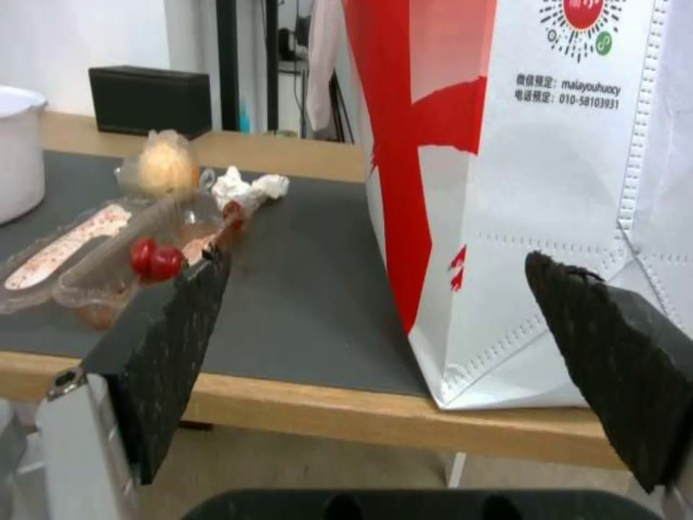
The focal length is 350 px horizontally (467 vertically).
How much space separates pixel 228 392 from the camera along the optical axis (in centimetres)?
24.8

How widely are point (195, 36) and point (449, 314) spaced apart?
970 mm

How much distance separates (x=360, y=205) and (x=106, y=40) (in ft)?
2.395

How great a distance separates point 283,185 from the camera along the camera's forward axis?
517 millimetres

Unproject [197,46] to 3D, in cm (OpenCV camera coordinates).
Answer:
(-40.6, -43.5, 95.2)

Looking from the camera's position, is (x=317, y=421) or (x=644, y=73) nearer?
(x=644, y=73)

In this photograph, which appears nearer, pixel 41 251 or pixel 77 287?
pixel 77 287

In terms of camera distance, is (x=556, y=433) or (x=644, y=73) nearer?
(x=644, y=73)

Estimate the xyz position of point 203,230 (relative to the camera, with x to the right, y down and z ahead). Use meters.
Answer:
(-0.165, -0.025, 0.406)

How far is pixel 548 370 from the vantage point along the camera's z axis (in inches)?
9.32

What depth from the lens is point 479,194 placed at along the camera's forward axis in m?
0.206

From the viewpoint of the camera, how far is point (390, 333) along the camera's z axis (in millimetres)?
307

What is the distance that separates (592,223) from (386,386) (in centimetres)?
15.5

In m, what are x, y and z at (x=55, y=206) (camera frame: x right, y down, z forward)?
(-0.356, -0.049, 0.427)

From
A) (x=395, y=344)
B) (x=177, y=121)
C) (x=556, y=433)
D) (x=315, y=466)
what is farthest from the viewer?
(x=315, y=466)

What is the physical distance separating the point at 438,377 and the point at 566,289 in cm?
15.7

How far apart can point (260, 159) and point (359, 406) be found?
0.493 metres

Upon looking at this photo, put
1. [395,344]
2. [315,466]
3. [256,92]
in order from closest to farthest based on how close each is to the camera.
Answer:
[395,344]
[315,466]
[256,92]

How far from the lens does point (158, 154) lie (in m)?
0.450

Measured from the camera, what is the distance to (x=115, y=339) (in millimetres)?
77

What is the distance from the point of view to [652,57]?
18.2cm

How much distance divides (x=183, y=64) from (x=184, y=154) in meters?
0.543

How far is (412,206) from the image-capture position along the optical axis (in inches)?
9.36
